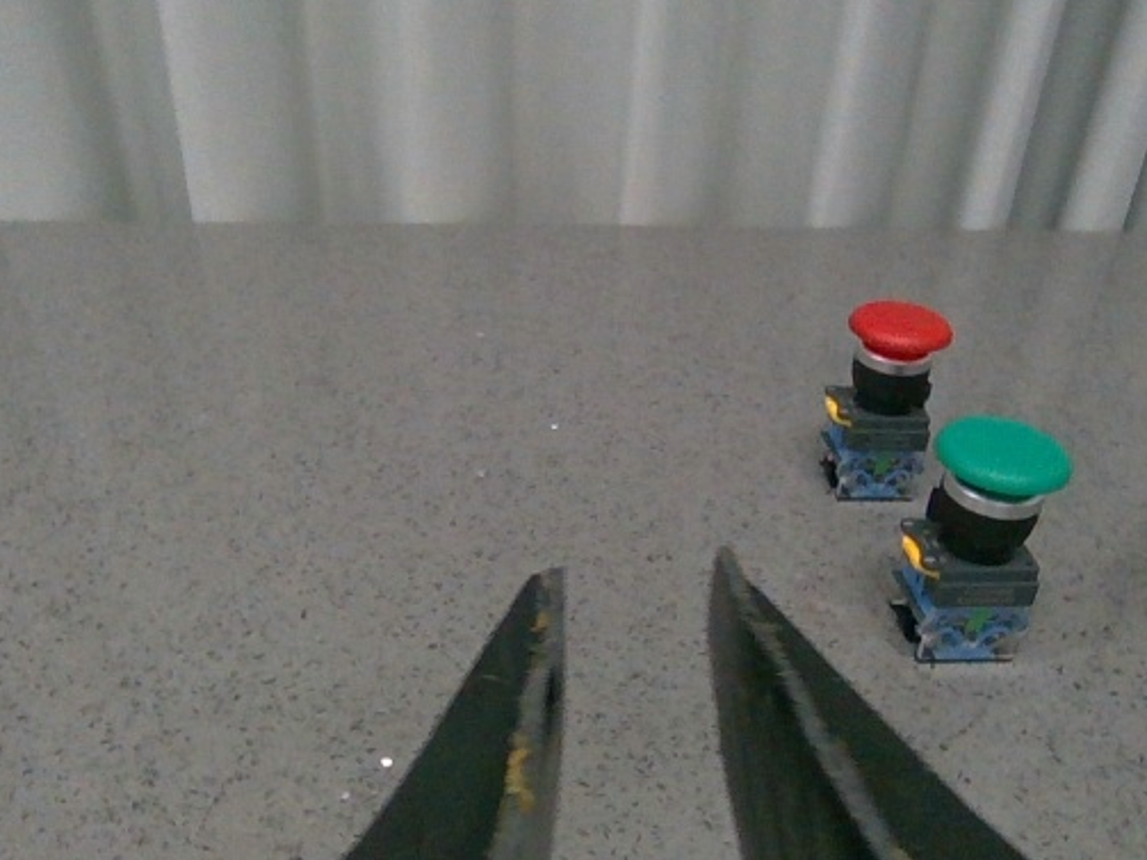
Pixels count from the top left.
Were the photo reflected across its horizontal midline, where would the green button near (x=1006, y=459) end up, right or left?

right

If the picture were mirrored top-to-bottom, would the green button near (x=1006, y=459) then sit nearer the top edge than the red-capped button near (x=895, y=329)?

yes

